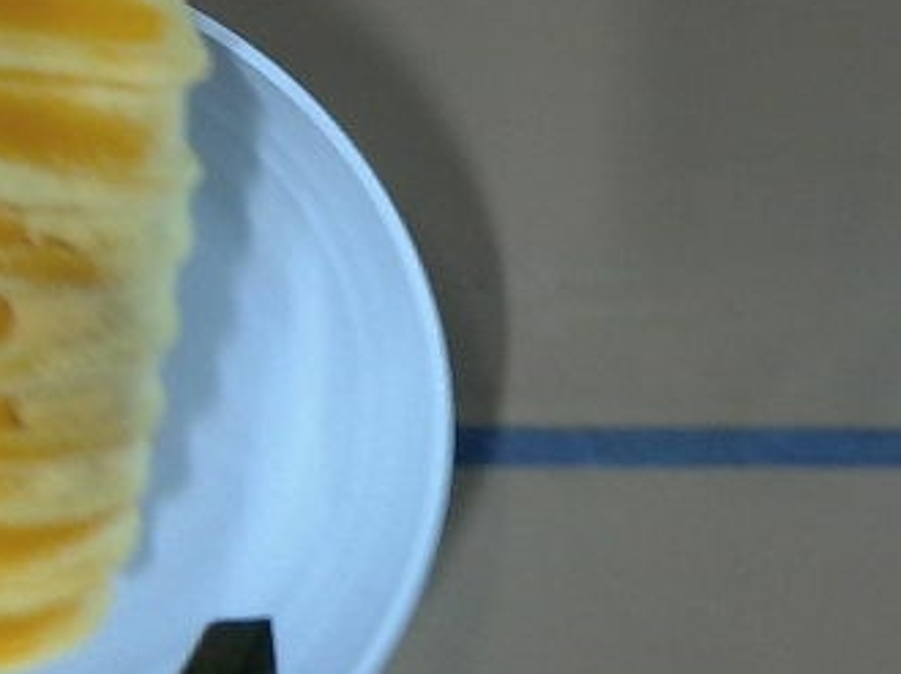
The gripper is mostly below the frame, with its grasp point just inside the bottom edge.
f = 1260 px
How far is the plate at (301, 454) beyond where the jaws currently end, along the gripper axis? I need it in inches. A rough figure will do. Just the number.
5
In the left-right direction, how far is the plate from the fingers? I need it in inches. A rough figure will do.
3 to the left
